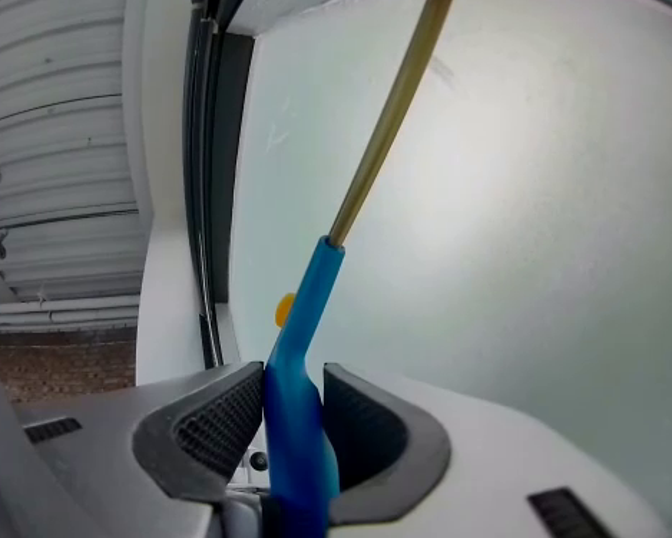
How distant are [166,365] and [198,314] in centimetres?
20.6

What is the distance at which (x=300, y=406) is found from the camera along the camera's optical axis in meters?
0.086

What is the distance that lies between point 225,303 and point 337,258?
0.728 m

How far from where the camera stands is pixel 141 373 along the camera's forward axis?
1.583 ft

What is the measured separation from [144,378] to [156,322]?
0.661 feet

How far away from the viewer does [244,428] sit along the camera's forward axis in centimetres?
7.5

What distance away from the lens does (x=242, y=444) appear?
0.241ft

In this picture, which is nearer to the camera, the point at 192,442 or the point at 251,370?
the point at 192,442

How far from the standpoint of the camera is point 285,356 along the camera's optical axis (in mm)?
94

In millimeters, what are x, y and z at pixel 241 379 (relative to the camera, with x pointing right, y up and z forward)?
(-36, -44, 74)

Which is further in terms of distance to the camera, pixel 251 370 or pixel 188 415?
pixel 251 370

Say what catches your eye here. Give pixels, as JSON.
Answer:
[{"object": "pole", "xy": [394, 102]}]

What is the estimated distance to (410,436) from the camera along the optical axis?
0.048 meters

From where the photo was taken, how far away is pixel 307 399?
0.089 metres

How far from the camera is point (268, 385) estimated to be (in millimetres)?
91

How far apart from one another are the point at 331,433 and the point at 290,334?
0.163 ft

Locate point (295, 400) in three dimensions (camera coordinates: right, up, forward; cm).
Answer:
(-1.6, -5.9, 8.7)
